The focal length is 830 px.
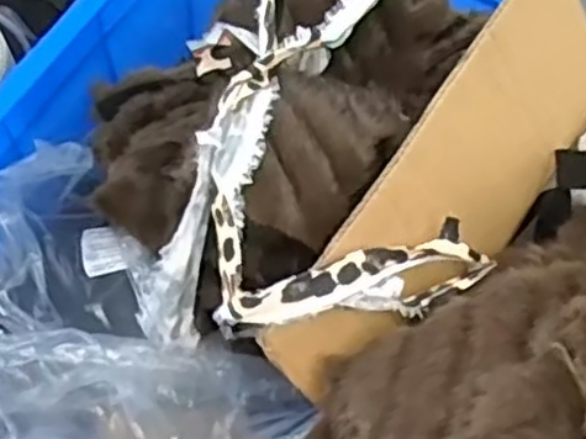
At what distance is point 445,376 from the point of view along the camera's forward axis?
1.434 feet

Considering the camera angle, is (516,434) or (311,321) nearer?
(516,434)

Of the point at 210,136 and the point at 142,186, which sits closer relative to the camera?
the point at 210,136

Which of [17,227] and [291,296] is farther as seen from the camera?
[17,227]

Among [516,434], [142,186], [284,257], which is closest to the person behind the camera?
[516,434]

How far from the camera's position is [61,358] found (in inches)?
20.36

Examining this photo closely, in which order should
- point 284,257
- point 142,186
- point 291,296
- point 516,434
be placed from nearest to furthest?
point 516,434 < point 291,296 < point 284,257 < point 142,186

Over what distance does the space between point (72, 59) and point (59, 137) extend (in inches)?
2.48

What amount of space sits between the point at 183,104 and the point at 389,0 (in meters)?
0.189

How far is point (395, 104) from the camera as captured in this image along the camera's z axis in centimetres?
60.3

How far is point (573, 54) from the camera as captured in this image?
60.9cm

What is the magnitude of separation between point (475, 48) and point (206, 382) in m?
0.284

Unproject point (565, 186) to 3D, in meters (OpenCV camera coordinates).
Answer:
(0.198, -0.024, 0.591)

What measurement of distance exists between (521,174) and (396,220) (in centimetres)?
14.3

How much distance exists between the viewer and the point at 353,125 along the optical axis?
0.545 meters

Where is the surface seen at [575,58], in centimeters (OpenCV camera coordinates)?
(21.2, -12.1, 61.1)

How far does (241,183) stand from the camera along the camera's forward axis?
0.494 meters

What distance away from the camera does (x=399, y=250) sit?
484mm

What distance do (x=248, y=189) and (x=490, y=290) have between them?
0.153 metres

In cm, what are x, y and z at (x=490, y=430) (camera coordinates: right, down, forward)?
(9.7, 10.4, 40.4)

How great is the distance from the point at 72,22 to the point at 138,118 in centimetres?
8.8

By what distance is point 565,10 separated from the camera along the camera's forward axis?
589mm

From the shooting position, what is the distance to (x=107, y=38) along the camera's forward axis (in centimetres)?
68.2
